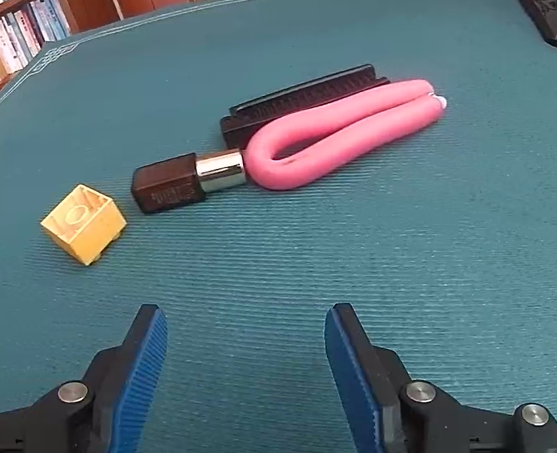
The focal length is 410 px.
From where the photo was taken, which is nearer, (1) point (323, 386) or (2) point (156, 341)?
(2) point (156, 341)

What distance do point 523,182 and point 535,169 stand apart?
1.3 cm

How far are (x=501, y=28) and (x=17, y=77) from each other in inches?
23.69

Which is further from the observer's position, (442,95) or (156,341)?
(442,95)

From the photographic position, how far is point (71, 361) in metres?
0.15

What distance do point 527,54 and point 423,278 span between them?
0.22m

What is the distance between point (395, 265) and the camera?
155 millimetres

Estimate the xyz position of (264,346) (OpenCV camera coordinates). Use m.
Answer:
(-0.005, 0.044, 0.144)

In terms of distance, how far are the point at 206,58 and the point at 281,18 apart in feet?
0.30

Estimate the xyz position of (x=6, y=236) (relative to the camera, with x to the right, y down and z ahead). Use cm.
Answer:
(-17.6, 0.8, 22.0)

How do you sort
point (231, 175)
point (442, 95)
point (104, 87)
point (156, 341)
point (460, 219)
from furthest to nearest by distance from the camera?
point (104, 87) > point (442, 95) > point (231, 175) > point (460, 219) > point (156, 341)

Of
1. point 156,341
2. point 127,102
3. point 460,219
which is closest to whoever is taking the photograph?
point 156,341

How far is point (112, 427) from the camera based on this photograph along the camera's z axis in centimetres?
6.7

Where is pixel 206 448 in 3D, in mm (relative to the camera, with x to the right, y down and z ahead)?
(-23, 76, 121)

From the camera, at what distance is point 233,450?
0.391 ft

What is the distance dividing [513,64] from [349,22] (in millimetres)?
151

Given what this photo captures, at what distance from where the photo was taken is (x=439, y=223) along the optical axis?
164 mm

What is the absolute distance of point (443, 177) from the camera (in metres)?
0.18

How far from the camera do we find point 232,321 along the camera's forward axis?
0.504 feet

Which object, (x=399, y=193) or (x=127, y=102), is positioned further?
(x=127, y=102)

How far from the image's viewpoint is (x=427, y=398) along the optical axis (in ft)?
0.25

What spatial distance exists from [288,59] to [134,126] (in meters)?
0.13

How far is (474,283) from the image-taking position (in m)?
0.14
